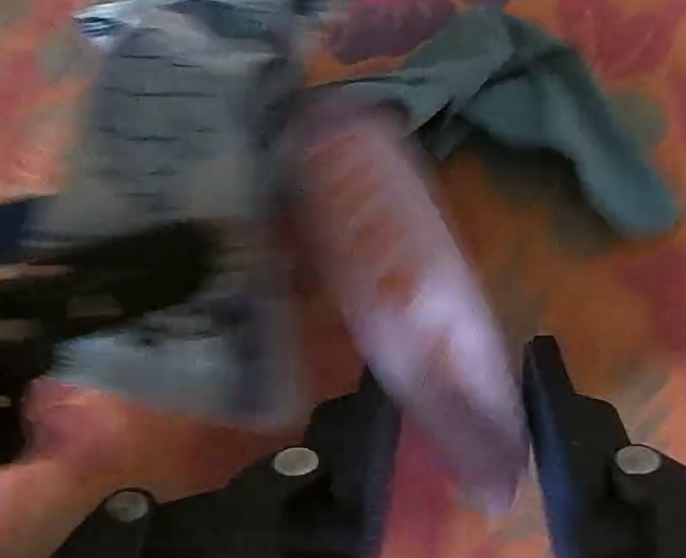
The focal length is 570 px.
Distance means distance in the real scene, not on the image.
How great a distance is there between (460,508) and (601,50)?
152mm

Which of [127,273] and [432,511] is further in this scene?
[432,511]

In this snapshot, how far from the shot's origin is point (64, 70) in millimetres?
224

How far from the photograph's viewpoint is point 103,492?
0.485 feet

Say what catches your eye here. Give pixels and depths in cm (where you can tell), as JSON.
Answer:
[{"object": "pack", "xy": [177, 147]}, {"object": "teal cloth", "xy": [525, 119], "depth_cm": 15.1}, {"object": "soft purple pouch", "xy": [415, 275], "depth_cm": 11.0}]

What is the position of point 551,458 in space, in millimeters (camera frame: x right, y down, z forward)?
(31, 29, 80)

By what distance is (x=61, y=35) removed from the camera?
236mm

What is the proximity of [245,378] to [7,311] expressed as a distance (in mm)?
54

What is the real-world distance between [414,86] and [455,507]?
11.6 centimetres

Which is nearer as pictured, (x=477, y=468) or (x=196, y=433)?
(x=477, y=468)

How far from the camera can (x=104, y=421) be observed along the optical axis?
157mm

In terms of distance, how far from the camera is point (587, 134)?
148 millimetres

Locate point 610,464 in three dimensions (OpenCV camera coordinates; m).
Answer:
(0.037, 0.028, 0.072)

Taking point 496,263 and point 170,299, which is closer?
point 170,299

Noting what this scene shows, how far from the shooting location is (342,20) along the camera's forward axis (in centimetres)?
19.8

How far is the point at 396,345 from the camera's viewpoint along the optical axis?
103 millimetres

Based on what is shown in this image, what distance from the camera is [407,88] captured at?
15.6 cm

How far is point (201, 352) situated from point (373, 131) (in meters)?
0.061
